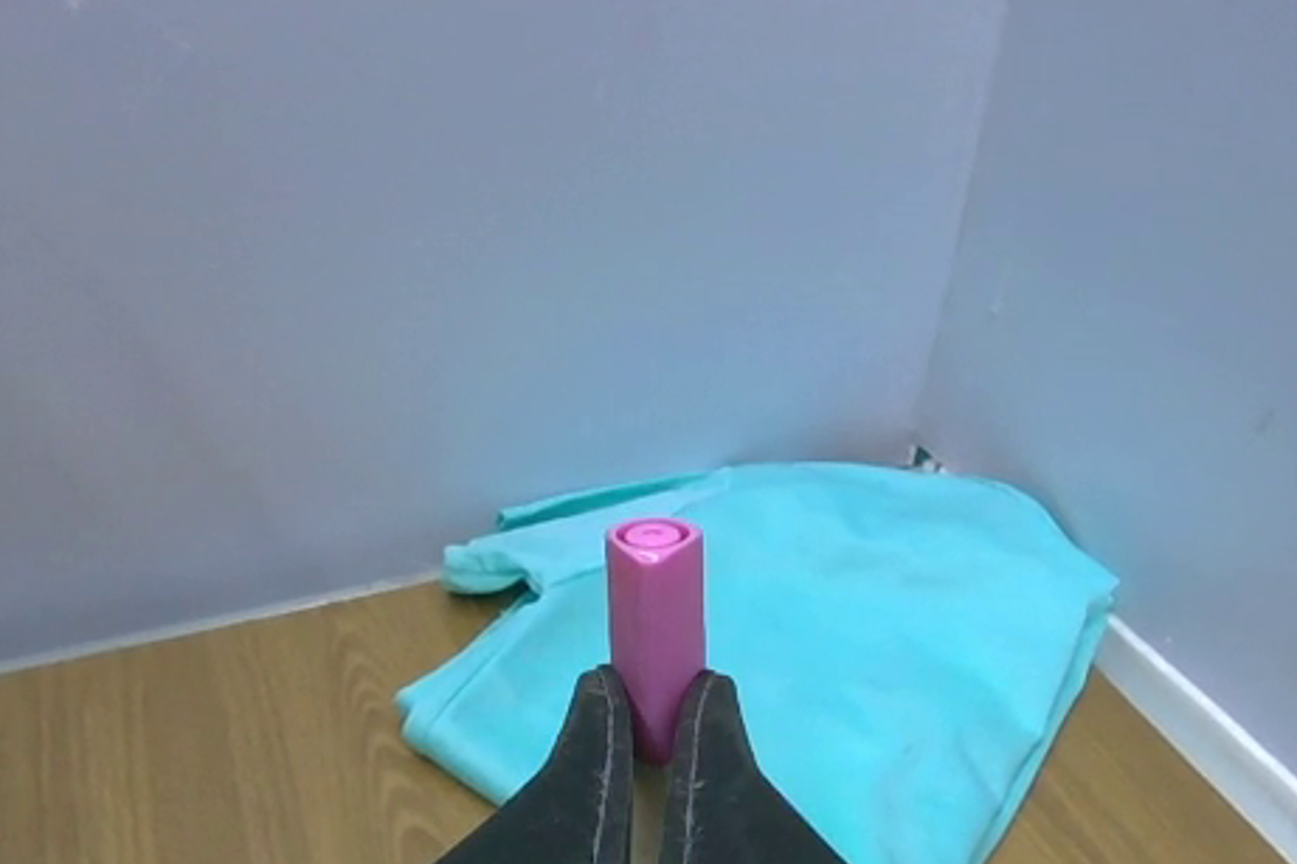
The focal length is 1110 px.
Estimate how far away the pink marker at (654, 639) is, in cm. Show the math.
Real size ≈ 1.1 cm
Edges: (611, 641), (704, 638)
Size in the image = √((704 - 611)² + (641 - 638)²) = 93 px
Distance from the camera = focal length · real size / size in the image = 1110 · 1.1 / 93 = 13.1 cm
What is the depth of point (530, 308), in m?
0.522
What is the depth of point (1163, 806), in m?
0.455
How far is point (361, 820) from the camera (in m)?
0.422
